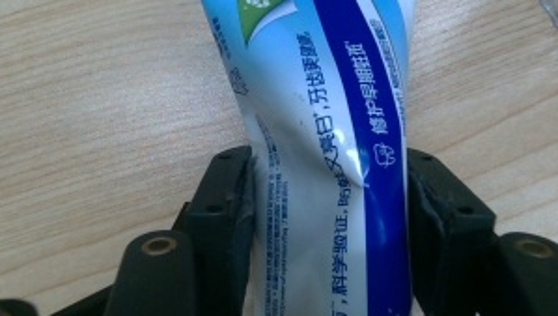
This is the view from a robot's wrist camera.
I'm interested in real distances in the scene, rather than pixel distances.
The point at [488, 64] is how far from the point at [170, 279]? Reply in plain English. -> Somewhere around 101mm.
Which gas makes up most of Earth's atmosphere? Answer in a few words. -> Nitrogen gas
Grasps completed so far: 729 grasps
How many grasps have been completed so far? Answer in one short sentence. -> 729 grasps have been completed so far.
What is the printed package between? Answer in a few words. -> The two black gripper jaws
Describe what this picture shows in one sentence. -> A black gripper holds a blue and white tube with Chinese writing above a light wood-grain surface.
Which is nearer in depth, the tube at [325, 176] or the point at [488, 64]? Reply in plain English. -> It looks like the tube at [325, 176] is nearer.
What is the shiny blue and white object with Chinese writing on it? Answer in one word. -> Tube
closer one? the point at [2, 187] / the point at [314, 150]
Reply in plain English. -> I'd say the point at [314, 150].
